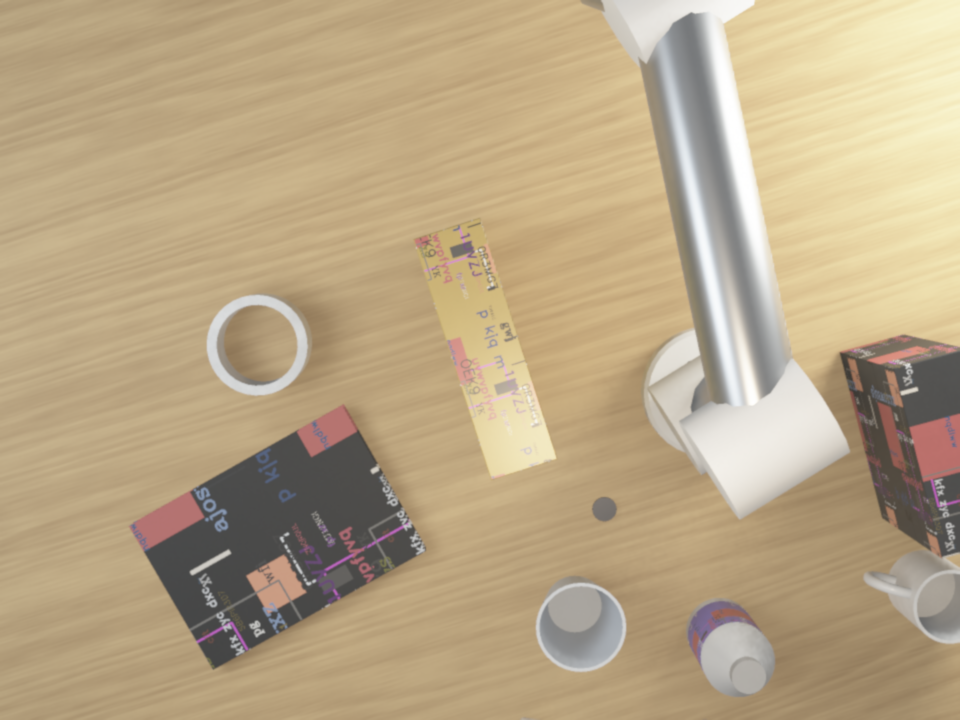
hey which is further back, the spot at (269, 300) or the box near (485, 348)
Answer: the spot at (269, 300)
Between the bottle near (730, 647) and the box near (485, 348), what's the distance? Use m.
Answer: ~0.39 m
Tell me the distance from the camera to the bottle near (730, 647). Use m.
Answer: ~1.52 m
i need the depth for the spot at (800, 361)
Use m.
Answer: ~1.64 m
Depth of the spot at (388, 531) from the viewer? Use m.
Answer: ~1.63 m
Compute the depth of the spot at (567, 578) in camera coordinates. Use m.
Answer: ~1.63 m
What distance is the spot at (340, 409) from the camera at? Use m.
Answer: ~1.62 m
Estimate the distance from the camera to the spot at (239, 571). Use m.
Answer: ~1.63 m
